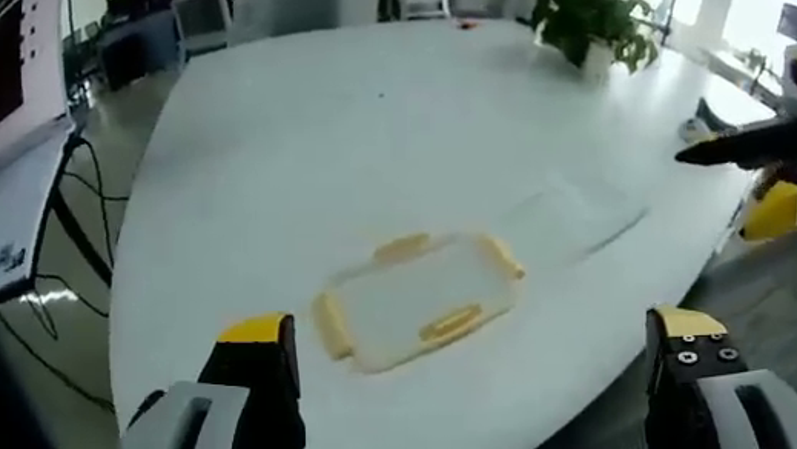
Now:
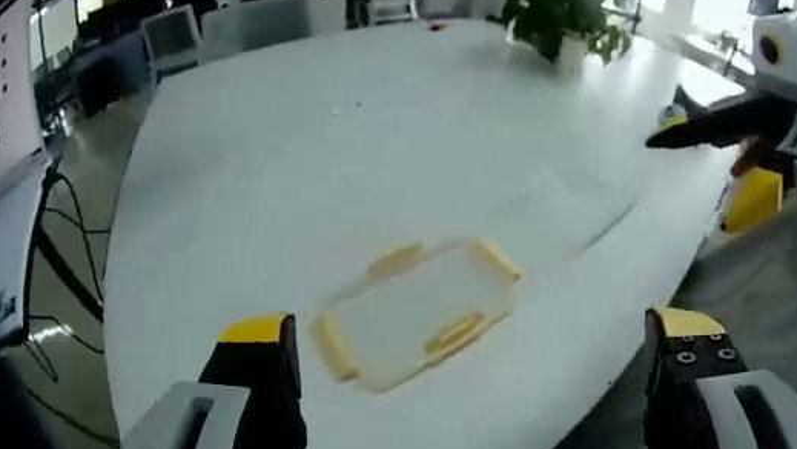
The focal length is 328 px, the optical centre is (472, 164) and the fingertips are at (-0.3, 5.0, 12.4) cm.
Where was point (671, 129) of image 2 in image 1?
[698, 147]
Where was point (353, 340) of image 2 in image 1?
[353, 320]
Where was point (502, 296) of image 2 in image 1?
[504, 291]
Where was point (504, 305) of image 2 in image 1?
[506, 301]
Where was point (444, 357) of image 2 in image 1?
[440, 345]
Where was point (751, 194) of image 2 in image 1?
[769, 207]
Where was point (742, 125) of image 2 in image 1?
[768, 147]
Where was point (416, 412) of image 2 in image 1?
[410, 398]
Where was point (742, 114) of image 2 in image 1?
[769, 136]
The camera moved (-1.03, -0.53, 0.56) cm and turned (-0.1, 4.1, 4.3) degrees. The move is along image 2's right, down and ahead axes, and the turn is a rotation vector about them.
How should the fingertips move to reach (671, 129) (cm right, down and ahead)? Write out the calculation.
Match in image 1: (698, 147)
Lens distortion: too large to triangulate
Depth ~ 24.9 cm
Right of the camera ~ 17.5 cm
Down from the camera ~ -3.0 cm
Offset = (right, down, depth) - fingertips = (17.5, -3.0, 24.9) - (-0.3, 5.0, 12.4) = (17.8, -8.0, 12.5) cm
Would the fingertips close on that exact spot? no
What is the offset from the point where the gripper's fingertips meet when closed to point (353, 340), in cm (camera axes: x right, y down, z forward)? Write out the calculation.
Match in image 1: (353, 320)
Lens distortion: too large to triangulate
Depth ~ 24.5 cm
Right of the camera ~ -10.5 cm
Down from the camera ~ 15.5 cm
Offset = (right, down, depth) - fingertips = (-10.5, 15.5, 24.5) - (-0.3, 5.0, 12.4) = (-10.2, 10.5, 12.1) cm
Would the fingertips close on that exact spot? no
